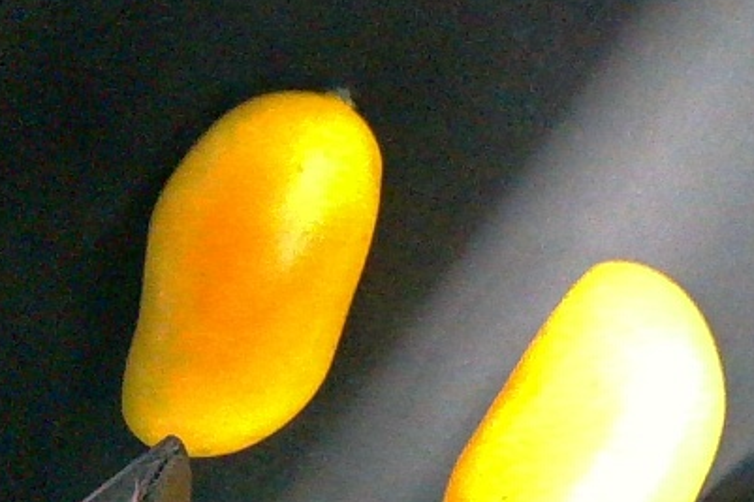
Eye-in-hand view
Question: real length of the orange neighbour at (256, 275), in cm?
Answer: Approximately 11.0 centimeters

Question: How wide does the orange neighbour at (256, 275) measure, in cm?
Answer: Approximately 6.2 centimeters

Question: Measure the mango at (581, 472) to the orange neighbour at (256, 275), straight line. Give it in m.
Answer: Approximately 0.100 meters

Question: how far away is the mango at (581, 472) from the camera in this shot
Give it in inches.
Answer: Approximately 7.3 inches

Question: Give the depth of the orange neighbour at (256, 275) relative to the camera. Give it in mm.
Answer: Approximately 205 millimeters

